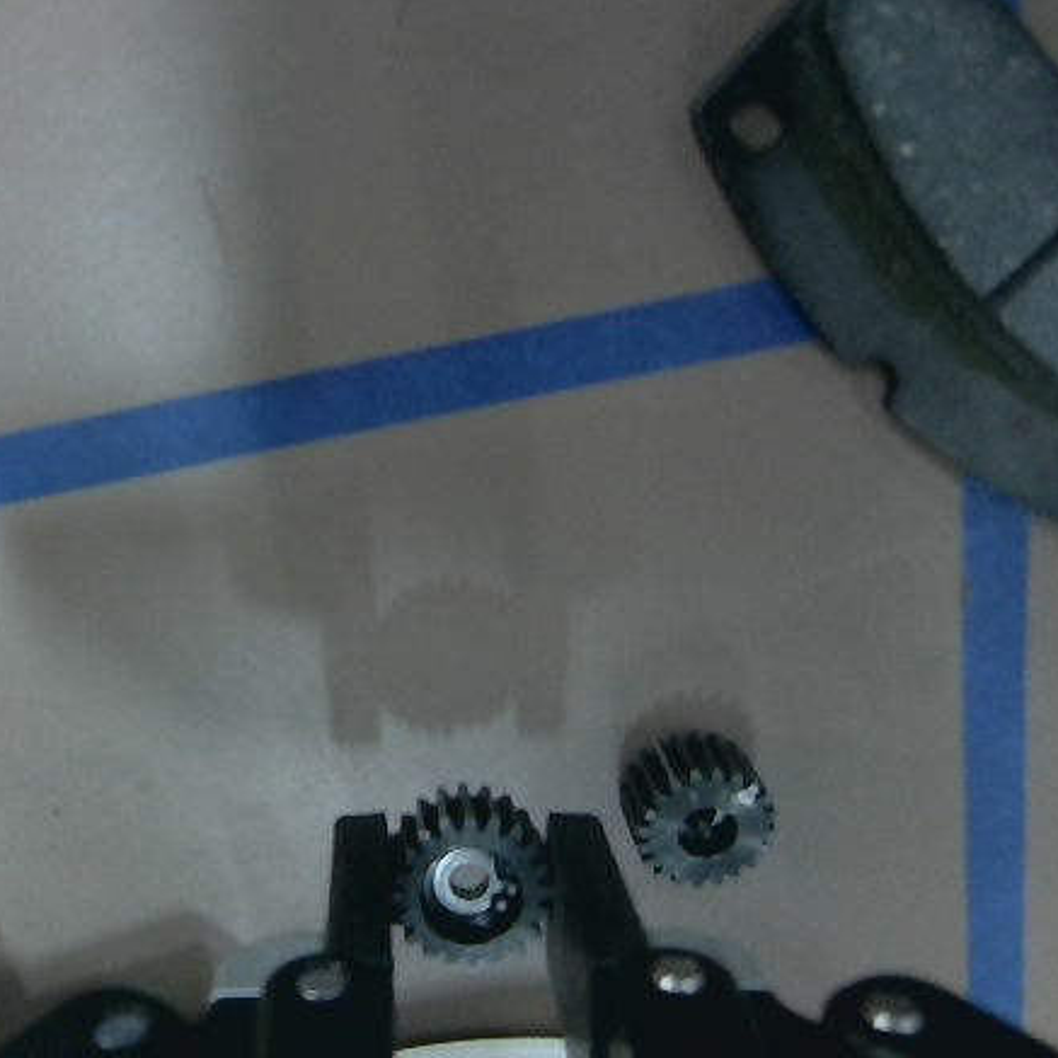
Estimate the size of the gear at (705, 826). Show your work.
Physical size ≈ 2.2 cm
Edge pixels: (662, 739), (730, 876)
Size in the image = sqrt((730 - 662)^2 + (876 - 739)^2) = 153 px
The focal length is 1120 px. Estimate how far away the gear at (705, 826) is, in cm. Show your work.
Distance = focal length * physical size / size in the image = 1120 * 2.2 / 153 = 16.1 cm
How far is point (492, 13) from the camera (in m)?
0.140
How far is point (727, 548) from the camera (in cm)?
16.6
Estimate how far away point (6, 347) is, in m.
0.151
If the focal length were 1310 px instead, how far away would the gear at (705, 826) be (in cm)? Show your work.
Distance = focal length * physical size / size in the image = 1310 * 2.2 / 153 = 18.8 cm
